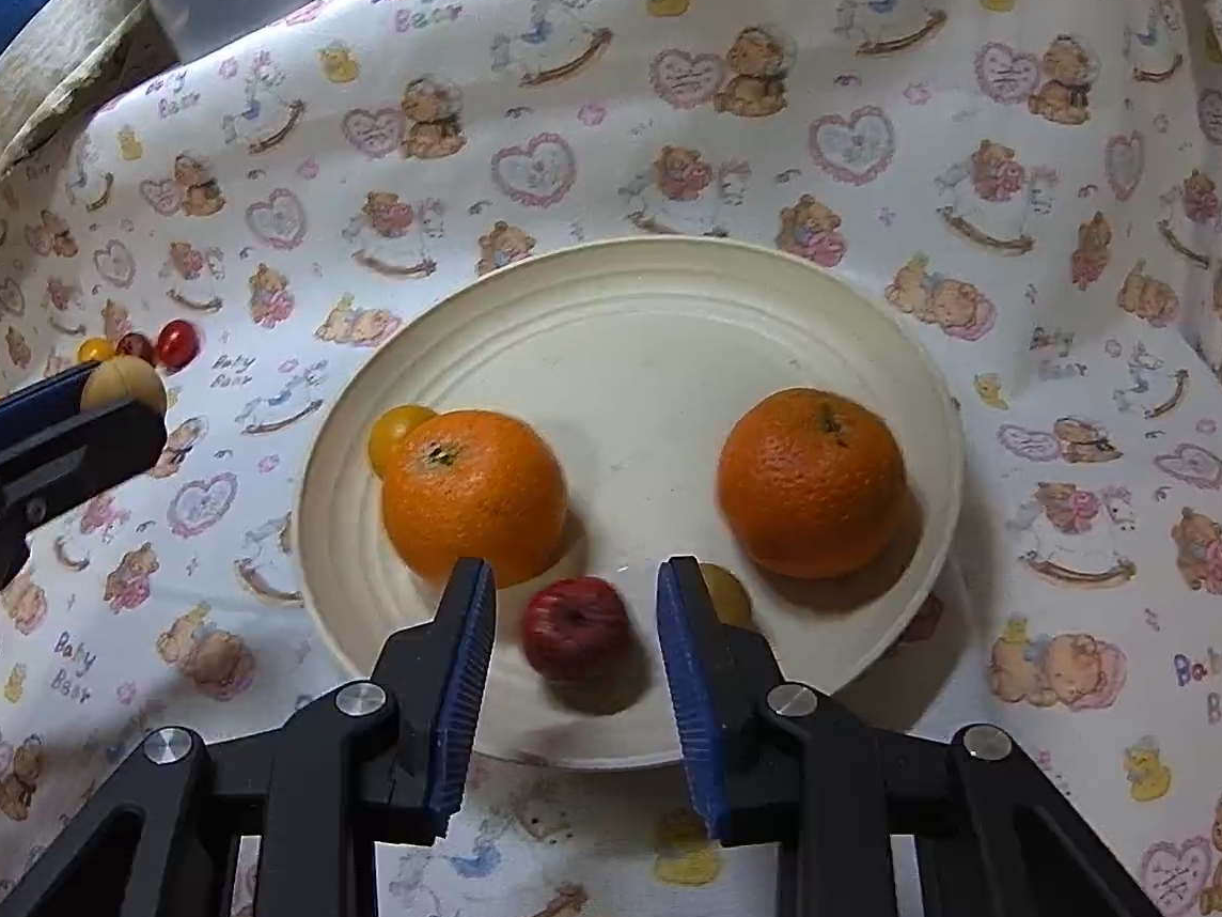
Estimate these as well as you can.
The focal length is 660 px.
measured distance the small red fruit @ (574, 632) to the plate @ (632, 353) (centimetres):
12
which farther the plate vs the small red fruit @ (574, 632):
plate
